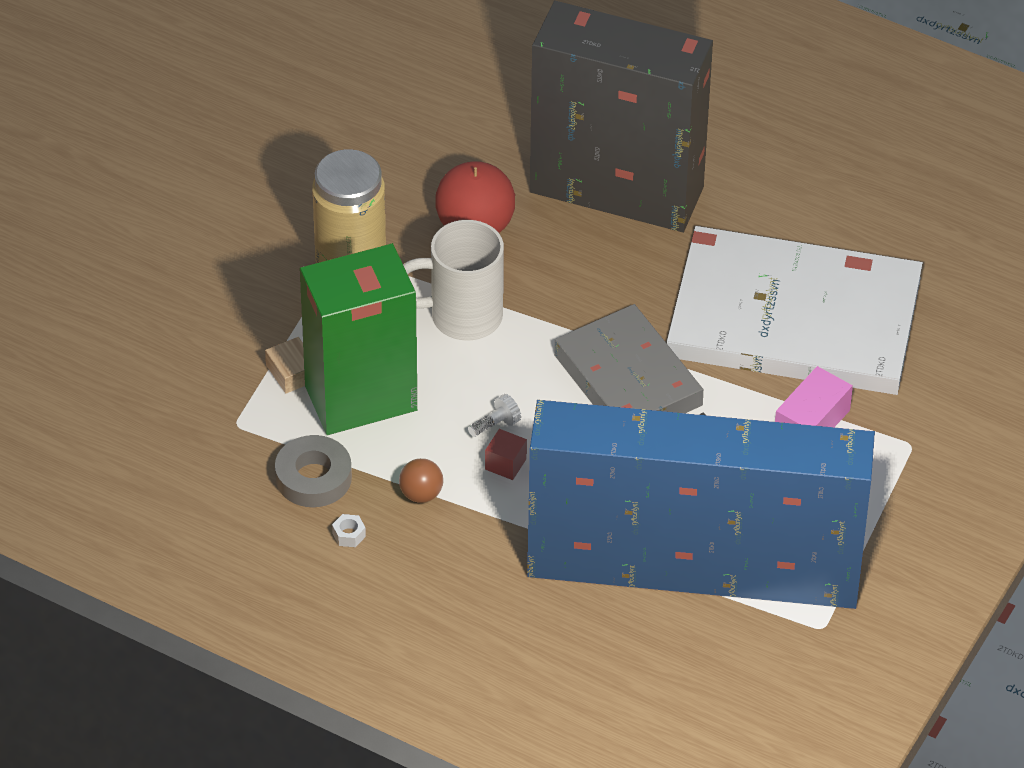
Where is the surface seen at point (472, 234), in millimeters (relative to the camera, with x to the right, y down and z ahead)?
(-36, -138, 3826)

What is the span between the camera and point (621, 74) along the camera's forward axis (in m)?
3.802

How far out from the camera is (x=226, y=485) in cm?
373.0

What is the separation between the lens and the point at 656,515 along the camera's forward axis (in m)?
3.577

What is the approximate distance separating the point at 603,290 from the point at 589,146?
13.6 centimetres

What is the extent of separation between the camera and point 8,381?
3.807m

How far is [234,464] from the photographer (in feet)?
12.288

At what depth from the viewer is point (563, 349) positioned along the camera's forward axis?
380.5cm

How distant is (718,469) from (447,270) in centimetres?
39.0

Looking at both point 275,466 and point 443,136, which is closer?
point 275,466

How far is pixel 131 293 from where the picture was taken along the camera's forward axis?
387.8 cm

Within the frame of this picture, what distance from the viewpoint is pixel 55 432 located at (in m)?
3.768

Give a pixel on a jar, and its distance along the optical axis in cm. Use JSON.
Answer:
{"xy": [348, 205], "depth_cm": 380.4}

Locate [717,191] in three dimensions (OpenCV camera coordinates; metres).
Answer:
(0.197, -0.184, 3.969)

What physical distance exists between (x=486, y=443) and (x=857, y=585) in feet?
1.234

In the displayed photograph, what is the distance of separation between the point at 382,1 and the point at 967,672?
98.5 centimetres

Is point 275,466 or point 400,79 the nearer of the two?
point 275,466

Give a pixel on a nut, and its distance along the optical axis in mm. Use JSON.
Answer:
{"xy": [348, 537], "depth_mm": 3675}

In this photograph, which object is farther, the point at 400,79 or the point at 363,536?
the point at 400,79
